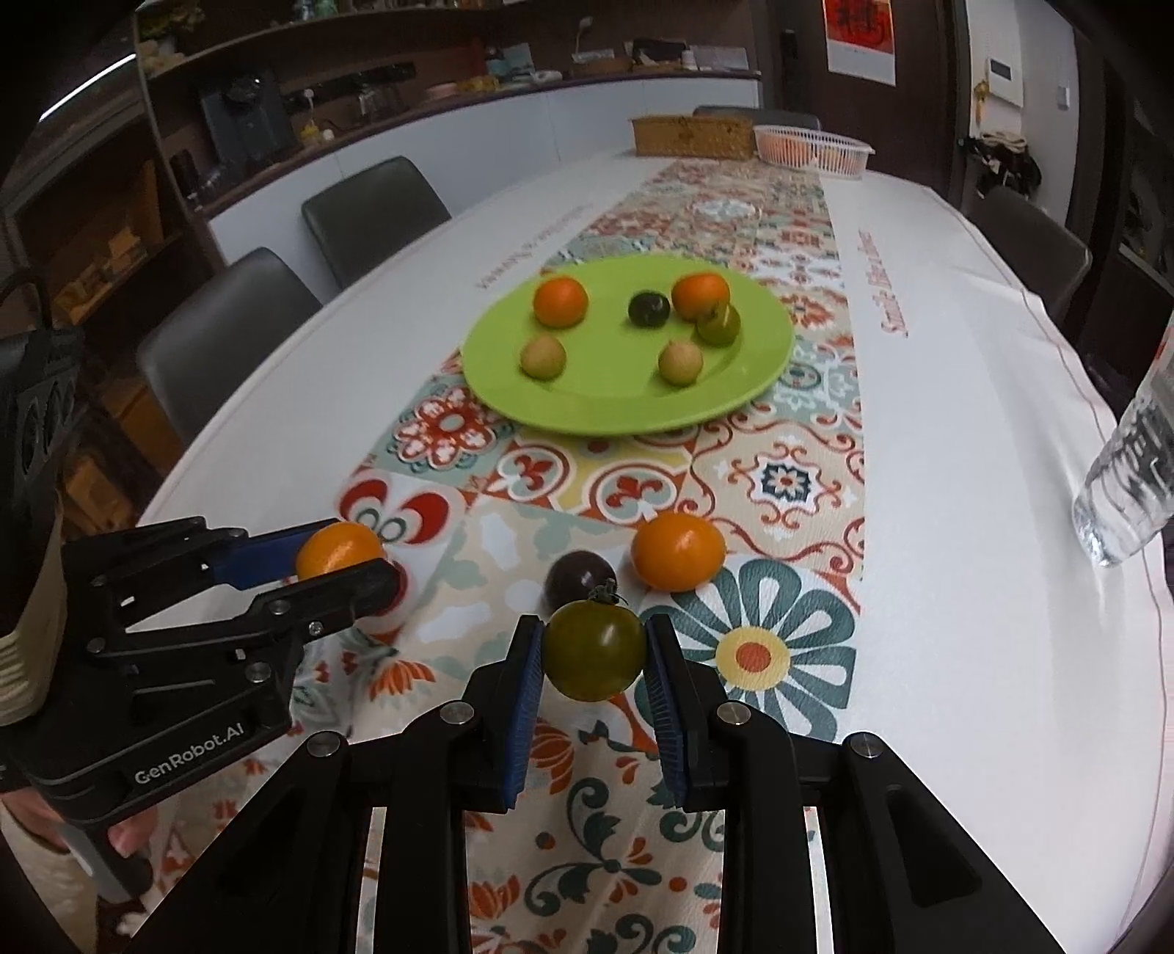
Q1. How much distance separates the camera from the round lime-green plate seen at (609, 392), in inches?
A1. Looks like 10.1 in.

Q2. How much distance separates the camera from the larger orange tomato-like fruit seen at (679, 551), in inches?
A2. Looks like 6.6 in.

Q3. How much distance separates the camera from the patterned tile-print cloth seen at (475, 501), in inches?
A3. Looks like 9.0 in.

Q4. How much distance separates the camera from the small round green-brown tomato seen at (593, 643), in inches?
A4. Looks like 4.2 in.

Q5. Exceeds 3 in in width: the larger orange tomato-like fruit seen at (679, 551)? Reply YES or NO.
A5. NO

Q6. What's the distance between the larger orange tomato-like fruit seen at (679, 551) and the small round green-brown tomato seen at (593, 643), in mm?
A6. Looks like 71 mm.

